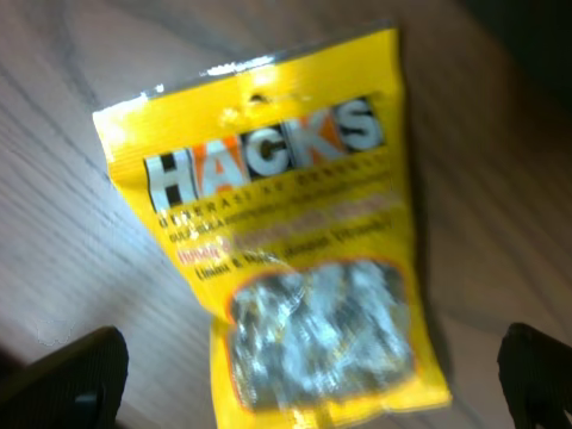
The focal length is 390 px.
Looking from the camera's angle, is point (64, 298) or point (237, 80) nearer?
point (237, 80)

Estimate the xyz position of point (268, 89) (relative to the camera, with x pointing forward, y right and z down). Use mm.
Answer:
(138, -6, -44)

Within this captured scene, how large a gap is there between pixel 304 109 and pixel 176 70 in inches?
2.15

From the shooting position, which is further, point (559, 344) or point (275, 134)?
point (275, 134)

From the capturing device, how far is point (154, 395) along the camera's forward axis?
0.204m

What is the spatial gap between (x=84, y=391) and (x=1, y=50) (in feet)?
0.474

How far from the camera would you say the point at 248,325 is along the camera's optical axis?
156 millimetres

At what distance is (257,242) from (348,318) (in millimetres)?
48

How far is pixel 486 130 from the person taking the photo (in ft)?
0.492

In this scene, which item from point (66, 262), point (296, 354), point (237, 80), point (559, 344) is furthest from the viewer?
point (66, 262)

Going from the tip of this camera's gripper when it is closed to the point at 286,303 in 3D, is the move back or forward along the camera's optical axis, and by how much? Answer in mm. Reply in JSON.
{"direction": "forward", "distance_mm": 54}

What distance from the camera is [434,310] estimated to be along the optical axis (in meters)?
0.176

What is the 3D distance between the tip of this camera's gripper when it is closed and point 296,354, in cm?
7.0

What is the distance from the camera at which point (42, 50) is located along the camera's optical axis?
0.156 m

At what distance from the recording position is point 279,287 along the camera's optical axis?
5.71 inches

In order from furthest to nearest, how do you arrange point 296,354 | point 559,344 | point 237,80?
1. point 296,354
2. point 237,80
3. point 559,344

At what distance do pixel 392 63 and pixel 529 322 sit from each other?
0.135 metres

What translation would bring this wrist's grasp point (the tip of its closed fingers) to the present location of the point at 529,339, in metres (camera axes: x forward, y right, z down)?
(-0.015, 0.047, -0.007)

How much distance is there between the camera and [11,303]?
194 millimetres

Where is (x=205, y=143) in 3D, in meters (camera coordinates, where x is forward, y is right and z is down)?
(0.143, -0.029, -0.026)

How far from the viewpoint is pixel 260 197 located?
0.455 ft

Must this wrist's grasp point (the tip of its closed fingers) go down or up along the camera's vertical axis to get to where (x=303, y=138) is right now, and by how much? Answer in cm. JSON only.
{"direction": "up", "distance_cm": 6.2}

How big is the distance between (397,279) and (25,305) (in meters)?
0.176

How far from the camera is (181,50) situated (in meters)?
0.152

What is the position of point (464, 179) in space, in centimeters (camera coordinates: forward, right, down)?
(15.7, 7.5, -1.5)

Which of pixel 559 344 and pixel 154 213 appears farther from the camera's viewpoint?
pixel 154 213

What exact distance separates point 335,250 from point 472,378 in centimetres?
11.1
